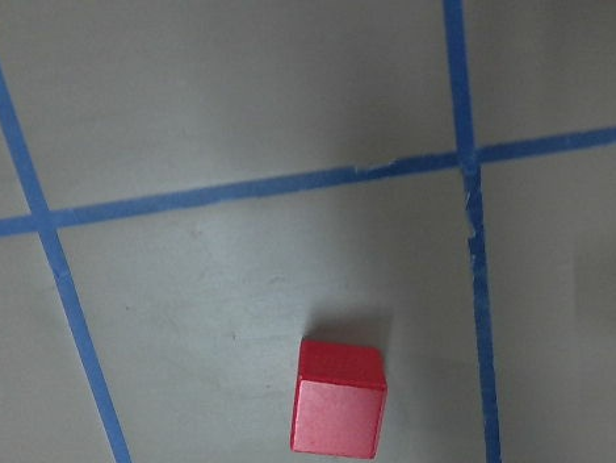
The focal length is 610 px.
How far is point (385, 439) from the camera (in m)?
0.400
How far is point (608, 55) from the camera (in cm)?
31.8
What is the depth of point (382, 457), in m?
0.404
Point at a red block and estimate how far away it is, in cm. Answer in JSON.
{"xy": [342, 387], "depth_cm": 32.6}
